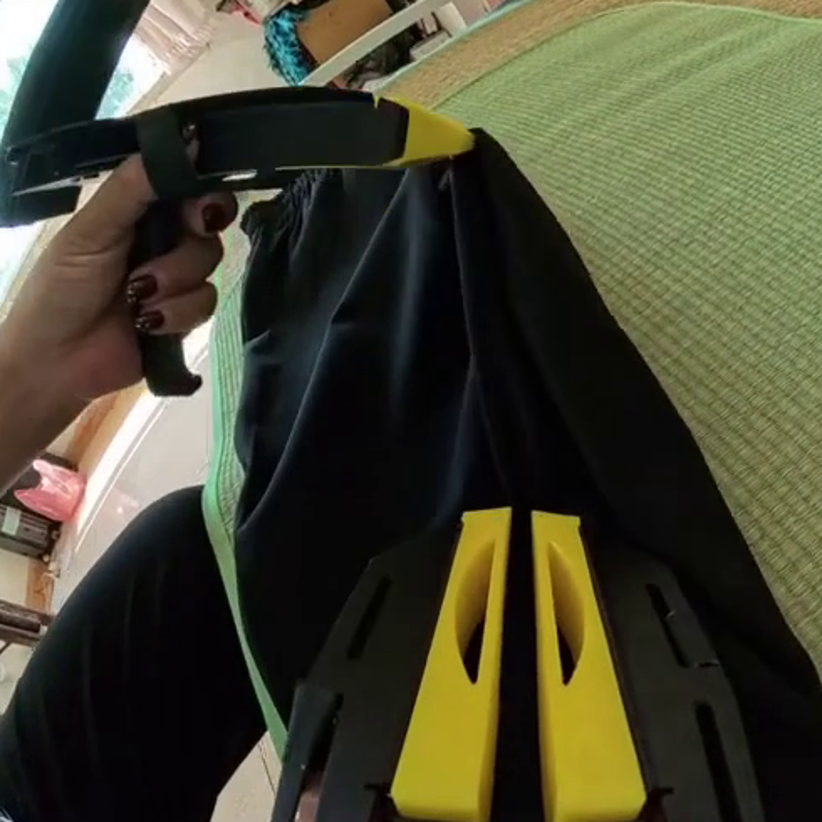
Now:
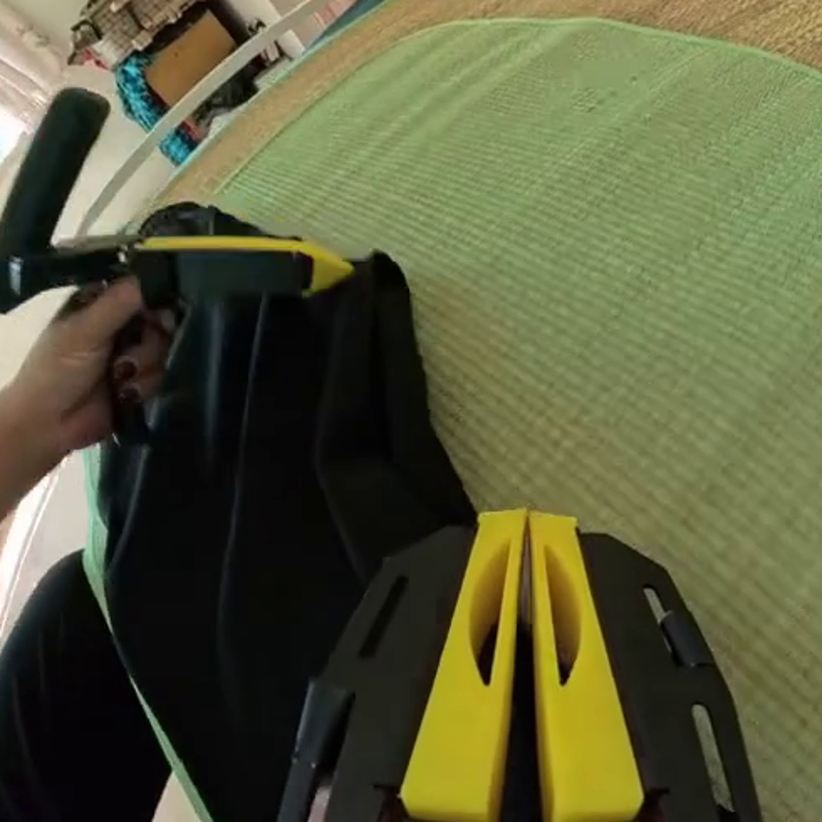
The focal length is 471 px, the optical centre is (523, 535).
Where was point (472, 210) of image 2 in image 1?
[749, 183]
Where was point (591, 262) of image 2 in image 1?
out of view
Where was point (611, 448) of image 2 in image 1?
out of view
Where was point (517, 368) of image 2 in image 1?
out of view
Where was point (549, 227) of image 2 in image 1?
out of view
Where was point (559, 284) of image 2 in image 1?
out of view
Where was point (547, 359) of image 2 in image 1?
out of view
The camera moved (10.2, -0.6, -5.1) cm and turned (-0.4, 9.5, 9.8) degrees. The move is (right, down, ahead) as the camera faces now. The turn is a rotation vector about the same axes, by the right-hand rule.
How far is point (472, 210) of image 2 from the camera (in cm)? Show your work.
In image 1: (749, 183)
Lens distortion: too large to triangulate
Depth by eye ≈ 30.0 cm
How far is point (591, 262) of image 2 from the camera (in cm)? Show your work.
In image 1: out of view, so can't triangulate
Depth by eye ≈ 25.9 cm
